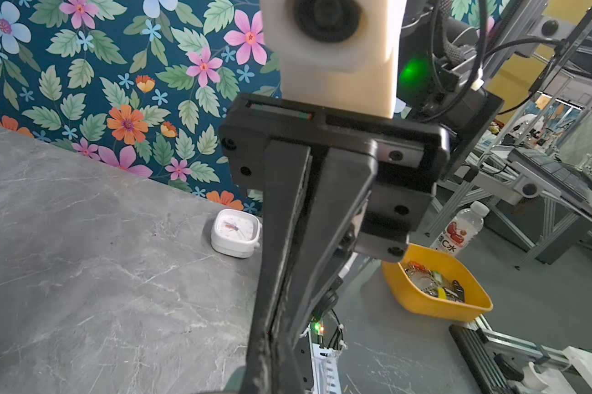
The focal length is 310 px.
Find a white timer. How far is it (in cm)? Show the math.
Pixel: (235, 226)
Edge pixels: (229, 254), (240, 211)
Apparent span = √((240 − 229)² + (254 − 211)²) = 44 px
Real span ≈ 9.3 cm
Depth = focal length × real span ÷ apparent span = 310 × 9.3 ÷ 44 = 65.5 cm
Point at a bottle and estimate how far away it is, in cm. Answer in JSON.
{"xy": [466, 224], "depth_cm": 81.3}
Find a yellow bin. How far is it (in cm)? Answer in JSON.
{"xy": [415, 300], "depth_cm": 63.8}
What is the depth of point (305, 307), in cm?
11.1
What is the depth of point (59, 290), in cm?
41.6
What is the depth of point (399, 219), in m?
0.153
